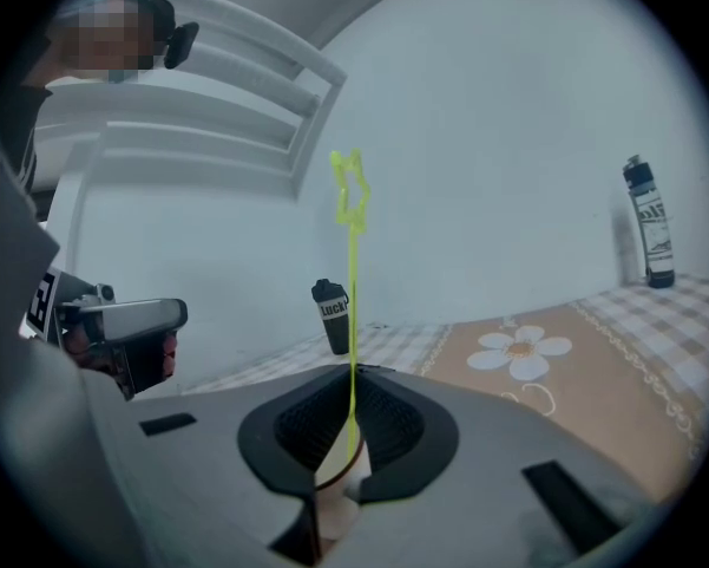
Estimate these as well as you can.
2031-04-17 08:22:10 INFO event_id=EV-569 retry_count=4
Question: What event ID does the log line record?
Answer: EV-569

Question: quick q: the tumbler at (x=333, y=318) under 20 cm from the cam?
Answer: no

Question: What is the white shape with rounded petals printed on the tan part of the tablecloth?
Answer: A flower

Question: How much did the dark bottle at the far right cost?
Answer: Can't tell from the photo

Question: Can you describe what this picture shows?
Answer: A gripper holds a thin yellow-green stick with a star-shaped outline on top, in front of a patterned tablecloth with two dark bottles against a pale wall, while a person holding another device is at the left.

